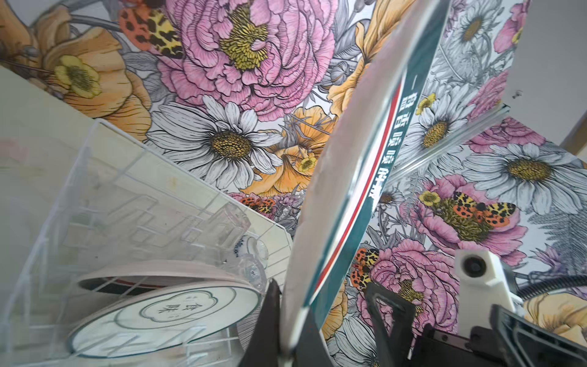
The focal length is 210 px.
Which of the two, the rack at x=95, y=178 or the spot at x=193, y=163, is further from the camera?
spot at x=193, y=163
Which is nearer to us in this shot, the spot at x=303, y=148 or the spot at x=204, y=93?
spot at x=204, y=93
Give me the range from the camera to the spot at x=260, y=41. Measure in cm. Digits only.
39.4
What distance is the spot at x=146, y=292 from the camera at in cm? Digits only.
20.3
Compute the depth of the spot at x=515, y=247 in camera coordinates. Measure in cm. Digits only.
61.2
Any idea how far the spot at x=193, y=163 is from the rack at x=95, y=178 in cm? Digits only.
22.2
